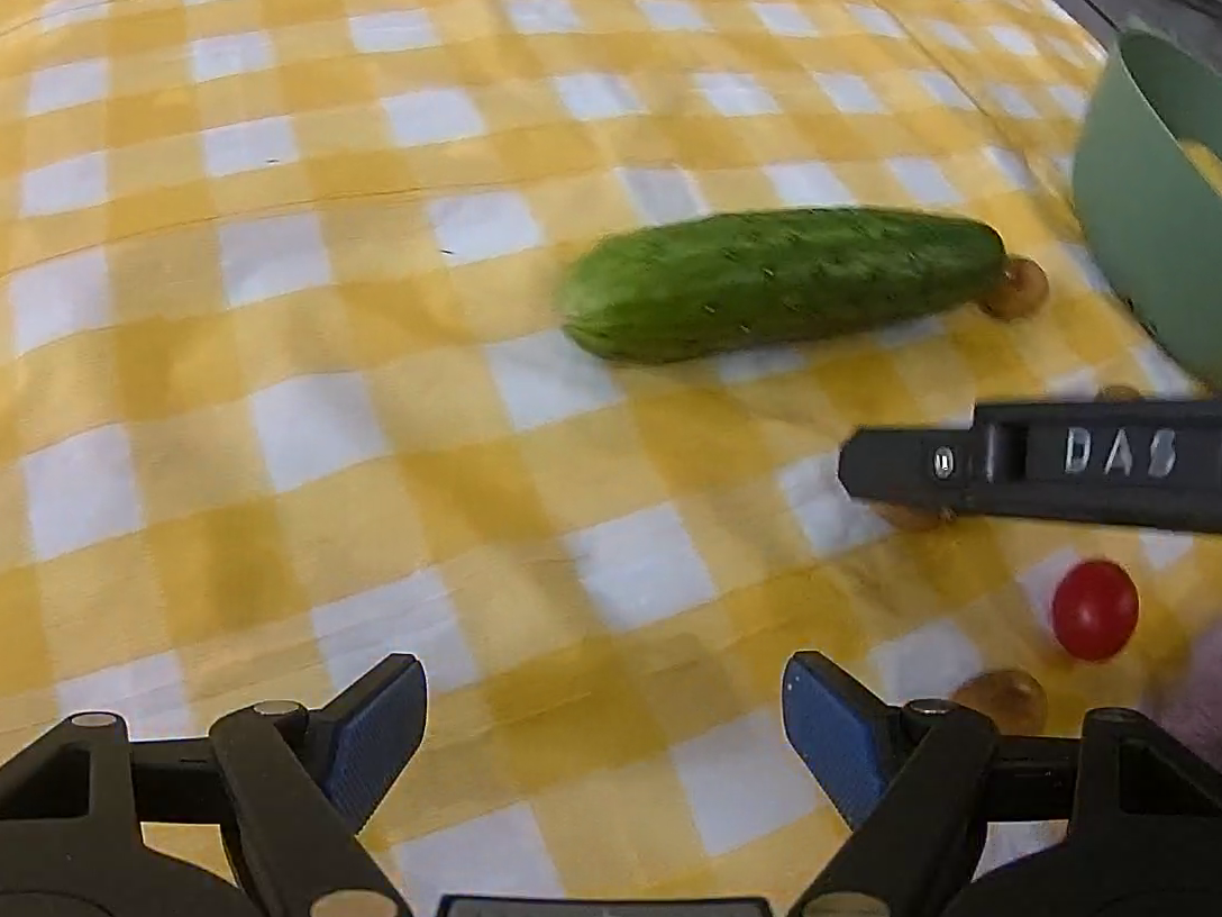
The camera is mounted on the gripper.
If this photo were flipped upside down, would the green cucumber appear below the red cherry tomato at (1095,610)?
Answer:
Yes.
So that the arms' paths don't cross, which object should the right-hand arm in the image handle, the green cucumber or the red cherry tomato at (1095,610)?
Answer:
The red cherry tomato.
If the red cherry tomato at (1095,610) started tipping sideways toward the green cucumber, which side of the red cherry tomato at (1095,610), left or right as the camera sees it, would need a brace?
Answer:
Left.
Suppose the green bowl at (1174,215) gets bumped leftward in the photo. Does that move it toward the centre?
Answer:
Yes.
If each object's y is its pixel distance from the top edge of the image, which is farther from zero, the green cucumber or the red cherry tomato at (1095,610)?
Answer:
The red cherry tomato.
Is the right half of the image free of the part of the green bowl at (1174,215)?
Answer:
No.
